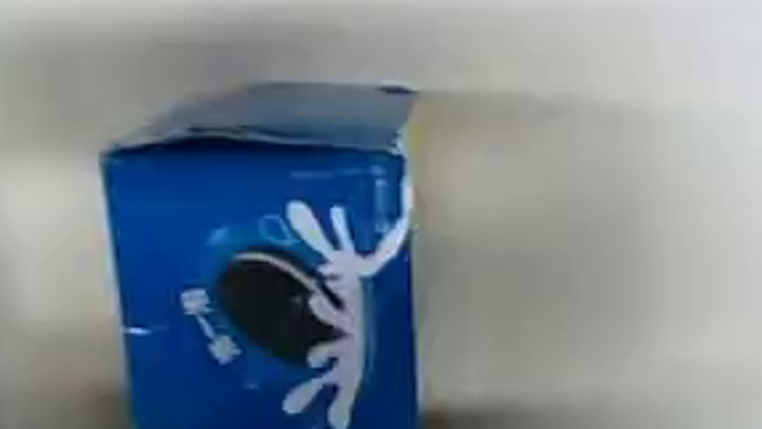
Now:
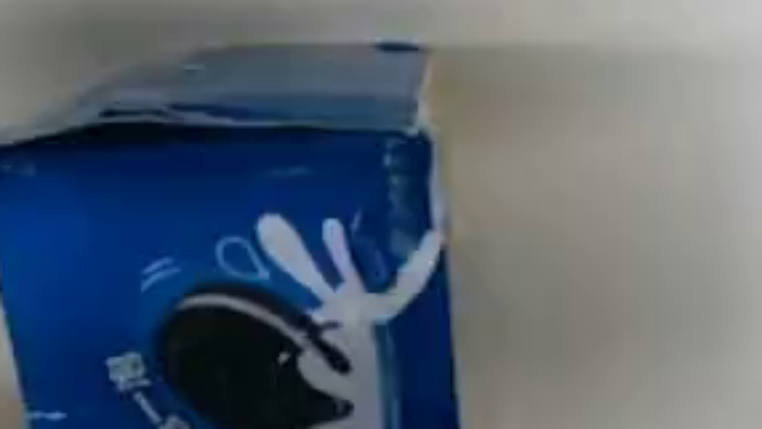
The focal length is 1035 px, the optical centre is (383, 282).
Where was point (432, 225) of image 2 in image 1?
[403, 214]
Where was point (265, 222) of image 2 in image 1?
[292, 206]
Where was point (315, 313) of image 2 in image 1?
[322, 268]
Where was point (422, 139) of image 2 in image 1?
[400, 157]
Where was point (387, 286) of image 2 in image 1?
[370, 253]
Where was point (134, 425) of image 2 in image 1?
[197, 339]
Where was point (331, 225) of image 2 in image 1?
[337, 210]
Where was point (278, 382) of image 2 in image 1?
[295, 314]
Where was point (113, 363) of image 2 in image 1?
[186, 296]
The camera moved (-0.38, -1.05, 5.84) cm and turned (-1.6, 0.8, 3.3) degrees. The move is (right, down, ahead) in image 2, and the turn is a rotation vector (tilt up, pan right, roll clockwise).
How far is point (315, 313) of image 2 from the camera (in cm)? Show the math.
Same point in image 1: (322, 268)
Lens distortion: small
Without the rotation = (322, 268) rotated by (1.6, -0.8, -3.3) degrees = (306, 243)
Shift in y = 243 − 313 = -70 px
Pixels from centre = 243 − 282 = -39 px
Depth = (focal length × move down − pixels from centre × move ahead) / shift = (1035 × (-1.05) − (-39) × 5.84) / (-70) = (-1086.75 − (-227.76)) / (-70) = -858.99 / (-70) = 12.3 cm
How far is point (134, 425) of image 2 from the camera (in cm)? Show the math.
Same point in image 1: (197, 339)
Lens distortion: small
Without the rotation = (197, 339) rotated by (1.6, -0.8, -3.3) degrees = (185, 321)
Shift in y = 321 − 425 = -104 px
Pixels from centre = 321 − 282 = 39 px
Depth = (focal length × move down − pixels from centre × move ahead) / shift = (1035 × (-1.05) − 39 × 5.84) / (-104) = (-1086.75 − 227.76) / (-104) = -1314.51 / (-104) = 12.6 cm
